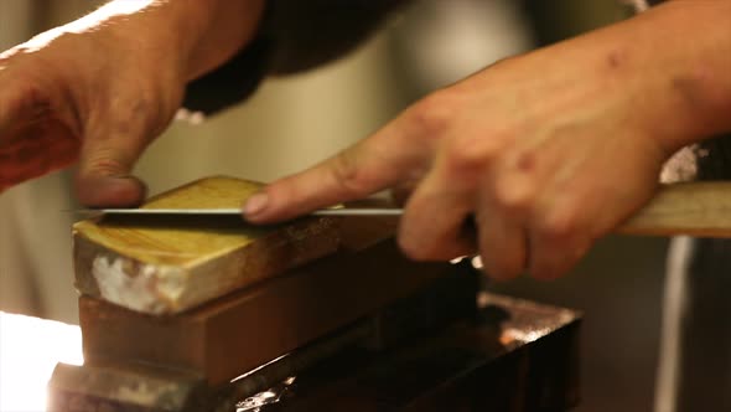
How far away from the viewer does the knife blade at pixel 238,212 sit? I need it in meters. Number only. 0.534
